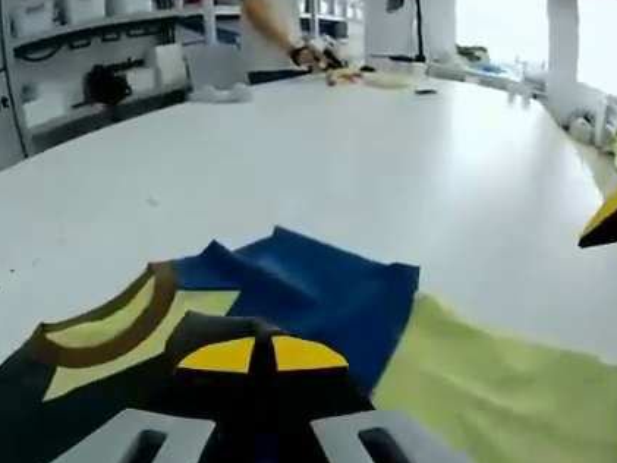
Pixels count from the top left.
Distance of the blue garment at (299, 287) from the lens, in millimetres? It's 230 millimetres away.
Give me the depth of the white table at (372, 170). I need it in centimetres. It's about 42.8 centimetres away.
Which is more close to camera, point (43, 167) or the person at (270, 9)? Going with point (43, 167).
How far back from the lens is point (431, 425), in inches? I'd estimate 5.7 inches.
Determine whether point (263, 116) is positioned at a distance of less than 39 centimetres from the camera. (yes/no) No
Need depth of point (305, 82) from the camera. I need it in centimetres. It's about 118.2 centimetres away.
